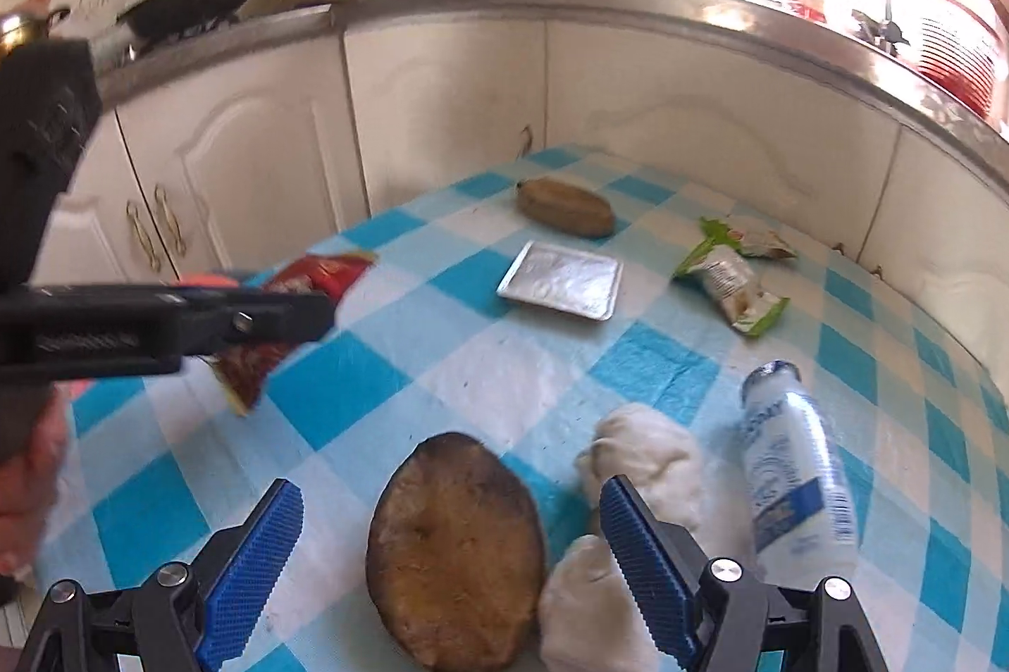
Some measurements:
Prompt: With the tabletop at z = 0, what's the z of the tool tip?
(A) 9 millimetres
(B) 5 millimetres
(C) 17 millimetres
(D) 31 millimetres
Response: D

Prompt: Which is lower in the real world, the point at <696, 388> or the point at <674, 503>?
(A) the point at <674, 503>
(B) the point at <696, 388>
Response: B

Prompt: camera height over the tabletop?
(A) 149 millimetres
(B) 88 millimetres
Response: A

